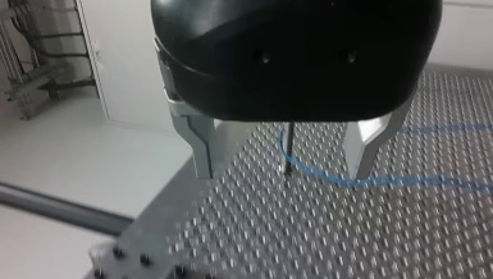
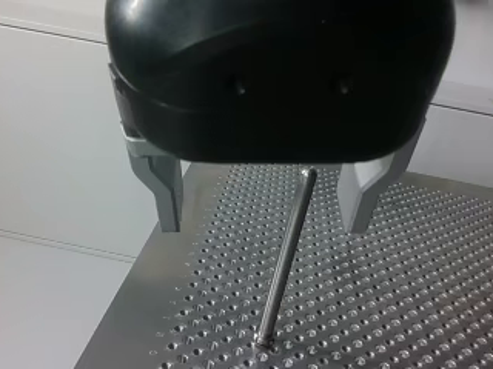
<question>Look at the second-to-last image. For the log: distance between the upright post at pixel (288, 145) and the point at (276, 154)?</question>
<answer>61 mm</answer>
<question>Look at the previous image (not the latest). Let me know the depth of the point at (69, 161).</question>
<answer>1665 mm</answer>
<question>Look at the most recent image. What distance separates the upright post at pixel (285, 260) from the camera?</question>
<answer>346 mm</answer>
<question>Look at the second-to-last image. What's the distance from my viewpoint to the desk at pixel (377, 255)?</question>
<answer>384 mm</answer>
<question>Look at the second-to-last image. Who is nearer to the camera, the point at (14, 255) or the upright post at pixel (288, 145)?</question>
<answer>The upright post at pixel (288, 145)</answer>
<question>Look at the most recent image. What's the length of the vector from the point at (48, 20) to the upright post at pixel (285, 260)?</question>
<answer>1198 mm</answer>
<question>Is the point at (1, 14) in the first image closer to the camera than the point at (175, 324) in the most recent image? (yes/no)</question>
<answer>No</answer>
